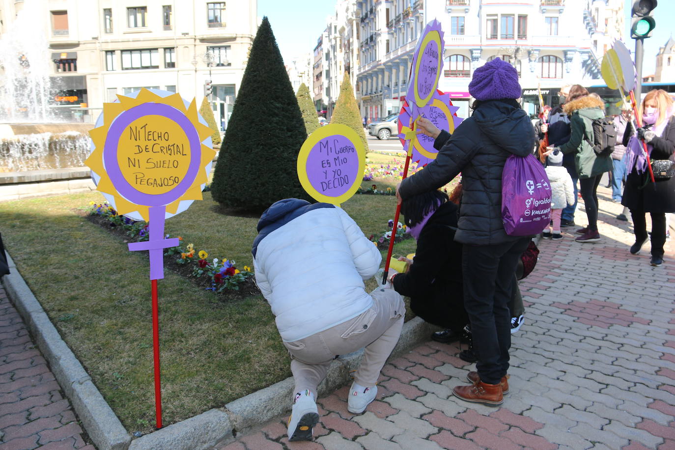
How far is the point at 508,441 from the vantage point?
109 inches

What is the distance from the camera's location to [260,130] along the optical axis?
7.14 meters

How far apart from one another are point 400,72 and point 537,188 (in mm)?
57673

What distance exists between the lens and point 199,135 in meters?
2.74

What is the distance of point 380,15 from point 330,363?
64.9 metres

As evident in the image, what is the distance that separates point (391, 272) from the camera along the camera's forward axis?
4.38 m

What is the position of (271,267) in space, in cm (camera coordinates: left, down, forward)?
(35, 22, 274)

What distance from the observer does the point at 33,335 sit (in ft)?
13.2

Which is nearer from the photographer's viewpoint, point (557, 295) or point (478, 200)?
point (478, 200)

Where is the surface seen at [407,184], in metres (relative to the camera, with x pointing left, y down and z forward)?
(-0.43, -0.25, 3.20)

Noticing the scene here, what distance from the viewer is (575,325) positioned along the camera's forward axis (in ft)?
14.6

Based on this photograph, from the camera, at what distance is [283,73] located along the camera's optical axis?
24.3 feet

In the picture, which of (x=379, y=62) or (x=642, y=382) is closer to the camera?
(x=642, y=382)

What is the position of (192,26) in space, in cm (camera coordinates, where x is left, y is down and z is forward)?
(1253, -1712, 4519)

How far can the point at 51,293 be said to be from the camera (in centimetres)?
460

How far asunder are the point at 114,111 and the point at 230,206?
18.2ft

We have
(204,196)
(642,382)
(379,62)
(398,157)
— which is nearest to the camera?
(642,382)

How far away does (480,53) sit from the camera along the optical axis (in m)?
48.6

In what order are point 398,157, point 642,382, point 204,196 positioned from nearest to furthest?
point 642,382, point 204,196, point 398,157

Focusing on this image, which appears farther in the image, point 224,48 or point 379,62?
point 379,62

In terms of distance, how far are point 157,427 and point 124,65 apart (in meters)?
49.8

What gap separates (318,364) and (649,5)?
7.46 m

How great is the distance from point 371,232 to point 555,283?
2336 mm
